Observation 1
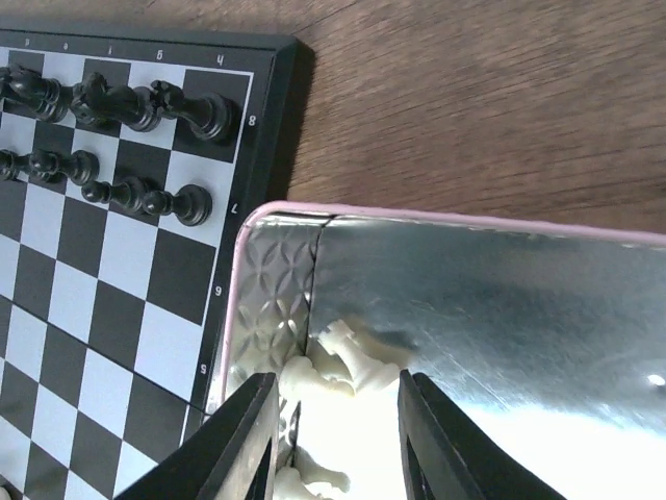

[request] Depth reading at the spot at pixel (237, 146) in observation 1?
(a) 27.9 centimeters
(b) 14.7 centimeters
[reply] (b)
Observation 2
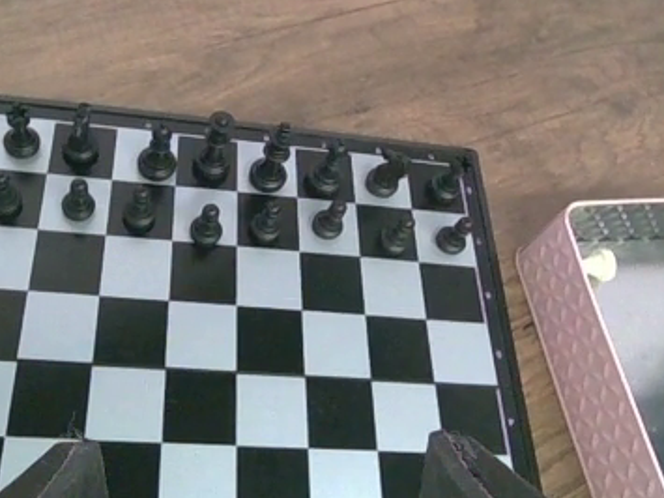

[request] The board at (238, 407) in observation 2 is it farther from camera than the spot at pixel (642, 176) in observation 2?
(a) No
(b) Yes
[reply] (a)
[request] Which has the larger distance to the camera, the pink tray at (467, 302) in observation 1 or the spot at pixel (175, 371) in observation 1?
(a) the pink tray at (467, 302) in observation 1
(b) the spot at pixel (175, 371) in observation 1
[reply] (b)
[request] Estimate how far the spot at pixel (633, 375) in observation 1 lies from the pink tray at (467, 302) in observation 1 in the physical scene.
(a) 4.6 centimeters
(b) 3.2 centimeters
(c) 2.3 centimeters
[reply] (a)
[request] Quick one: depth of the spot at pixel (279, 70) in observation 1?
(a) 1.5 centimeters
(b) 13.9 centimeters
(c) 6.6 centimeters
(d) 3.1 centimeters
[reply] (b)
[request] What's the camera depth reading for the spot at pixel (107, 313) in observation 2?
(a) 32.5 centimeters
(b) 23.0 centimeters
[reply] (a)
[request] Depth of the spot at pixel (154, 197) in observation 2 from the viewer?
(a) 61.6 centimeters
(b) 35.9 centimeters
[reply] (b)
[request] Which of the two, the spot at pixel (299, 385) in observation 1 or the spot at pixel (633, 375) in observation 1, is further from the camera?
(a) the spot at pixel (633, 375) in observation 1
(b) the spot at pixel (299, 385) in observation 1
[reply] (b)
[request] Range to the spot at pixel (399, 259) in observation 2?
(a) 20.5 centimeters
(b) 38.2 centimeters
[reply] (b)
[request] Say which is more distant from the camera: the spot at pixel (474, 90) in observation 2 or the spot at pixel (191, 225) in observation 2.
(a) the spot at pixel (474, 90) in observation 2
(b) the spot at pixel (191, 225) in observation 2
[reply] (a)
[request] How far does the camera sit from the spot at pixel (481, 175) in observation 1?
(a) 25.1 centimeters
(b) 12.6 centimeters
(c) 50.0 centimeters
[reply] (b)
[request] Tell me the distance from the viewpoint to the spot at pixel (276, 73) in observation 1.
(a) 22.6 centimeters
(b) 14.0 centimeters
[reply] (b)
